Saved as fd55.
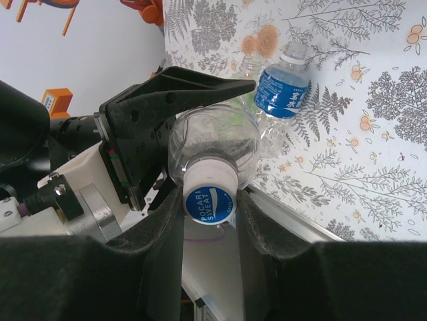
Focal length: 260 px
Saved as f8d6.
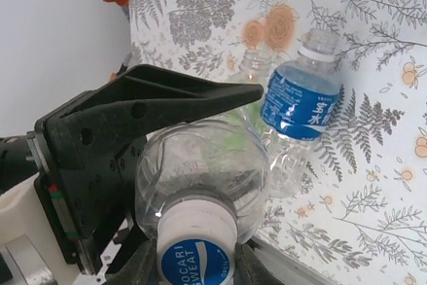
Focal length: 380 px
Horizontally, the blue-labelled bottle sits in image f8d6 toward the right.
